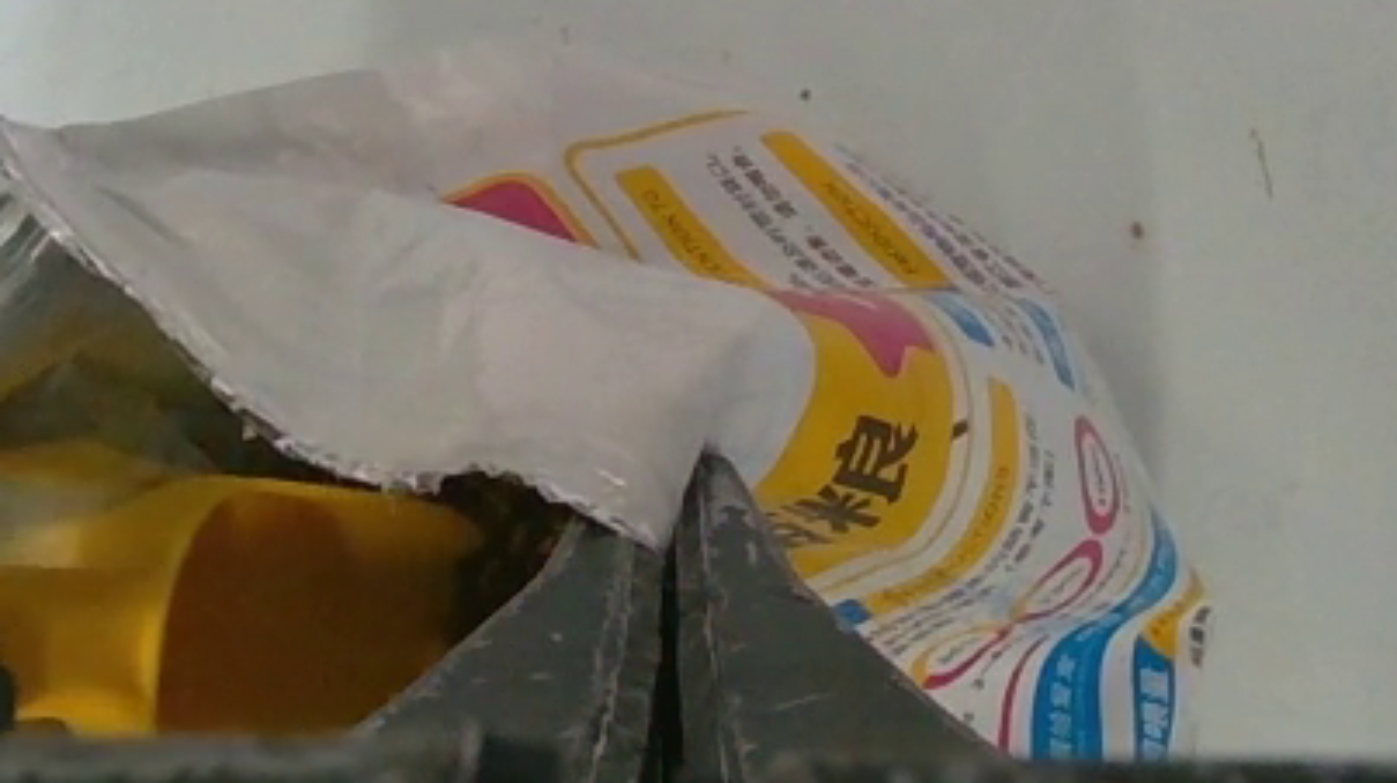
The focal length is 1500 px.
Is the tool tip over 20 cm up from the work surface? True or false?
true
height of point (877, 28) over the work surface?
0.0 cm
